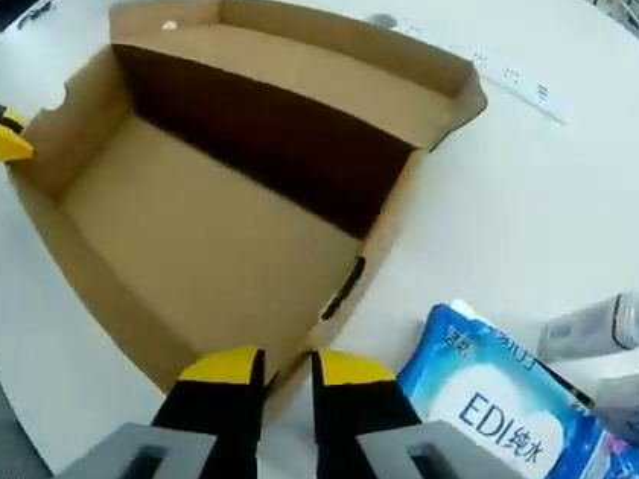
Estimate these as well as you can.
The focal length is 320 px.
The distance separating the point at (87, 359) and the box at (190, 215) is roughly 15.1 cm.
The distance between the camera and the box at (190, 215) comes out to 23.2 cm.
The distance from the camera to the point at (113, 146) exceeds that to the point at (432, 234) by 4.4 cm.
The estimated depth of the point at (341, 157) from the camera is 18.5 cm.
